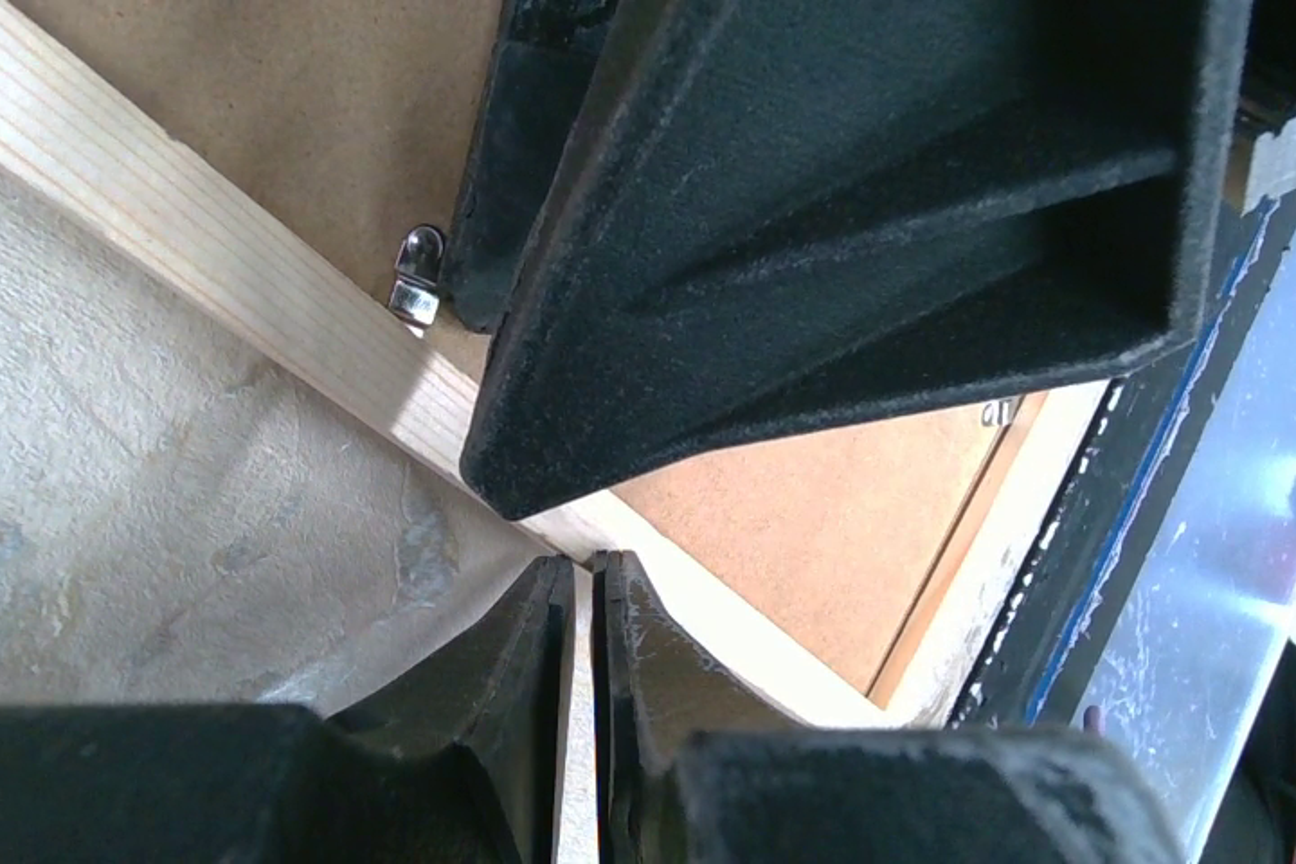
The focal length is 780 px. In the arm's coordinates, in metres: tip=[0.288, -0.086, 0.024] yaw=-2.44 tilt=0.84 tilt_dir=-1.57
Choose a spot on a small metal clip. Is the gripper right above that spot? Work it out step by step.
Small metal clip: at (416, 269)
Going straight down, the gripper lands at: (543, 544)
Offset right in the image ≈ -0.028 m
Offset up in the image ≈ 0.057 m
Image right, in the arm's axes = (cos(yaw), sin(yaw)) = (cos(-2.44), sin(-2.44)) = (-0.764, -0.645)
Image up, in the arm's axes = (-sin(yaw), cos(yaw)) = (0.645, -0.764)
Move = offset right · image right + offset up · image up = -0.028 · (-0.764, -0.645) + 0.057 · (0.645, -0.764) = (0.058, -0.025) m
Target = tip + move = (0.288, -0.086) + (0.058, -0.025) = (0.346, -0.111) m
Length of the move = √(0.058² + (-0.025)²) = 0.063 m
Lined up (within 0.02 m)? 0.063 ≥ 0.02, so no
